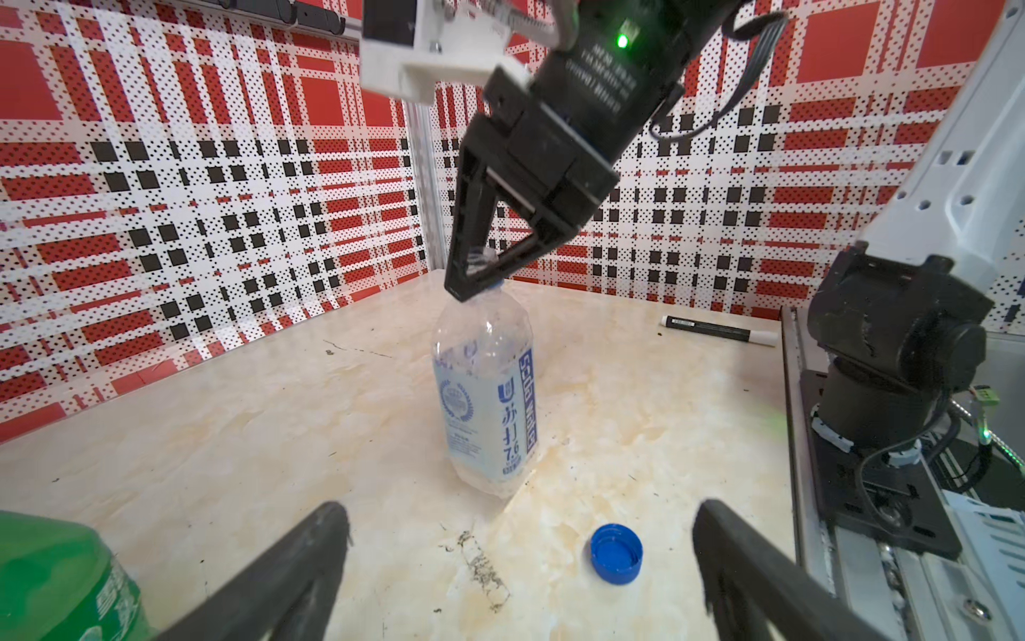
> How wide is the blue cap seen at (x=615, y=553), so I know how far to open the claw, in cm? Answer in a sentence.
Measured across, the blue cap seen at (x=615, y=553) comes to 3.3 centimetres.
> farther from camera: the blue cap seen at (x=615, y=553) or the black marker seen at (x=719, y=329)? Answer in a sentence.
Out of the blue cap seen at (x=615, y=553) and the black marker seen at (x=719, y=329), the one further from the camera is the black marker.
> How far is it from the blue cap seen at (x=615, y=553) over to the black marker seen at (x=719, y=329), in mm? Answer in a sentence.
Measured point to point, the blue cap seen at (x=615, y=553) and the black marker seen at (x=719, y=329) are 360 millimetres apart.
